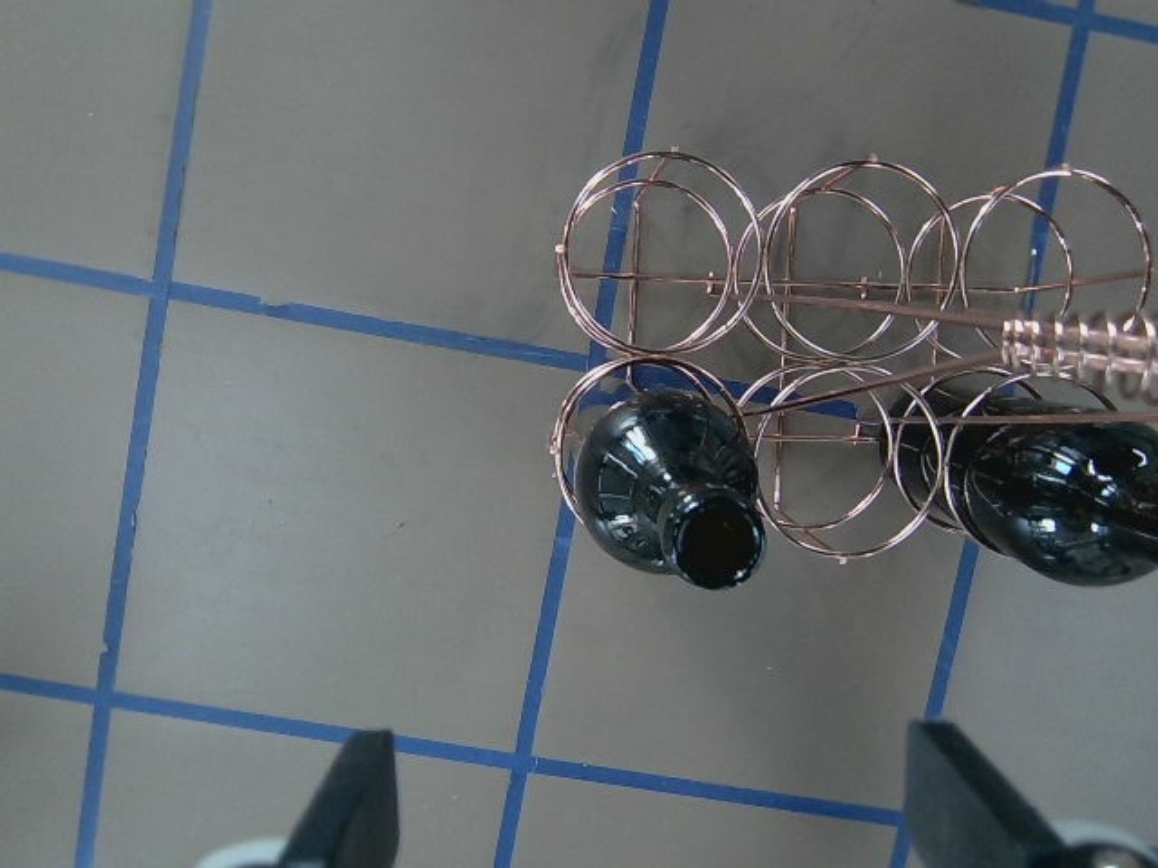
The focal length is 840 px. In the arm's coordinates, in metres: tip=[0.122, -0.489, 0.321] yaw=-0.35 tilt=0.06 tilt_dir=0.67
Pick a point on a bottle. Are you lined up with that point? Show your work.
Bottle: at (664, 465)
Spot straight below the gripper: (589, 512)
Offset right in the image ~ 0.021 m
Offset up in the image ~ 0.042 m
Image right, in the arm's axes = (cos(yaw), sin(yaw)) = (cos(-0.35), sin(-0.35)) = (0.939, -0.343)
Image up, in the arm's axes = (-sin(yaw), cos(yaw)) = (0.343, 0.939)
Move = offset right * image right + offset up * image up = 0.021 * (0.939, -0.343) + 0.042 * (0.343, 0.939) = (0.034, 0.032) m
Target = tip + move = (0.122, -0.489) + (0.034, 0.032) = (0.156, -0.457) m
Length of the move = sqrt(0.034**2 + 0.032**2) = 0.047 m
Lined up (within 0.02 m)? 0.047 >= 0.02, so no
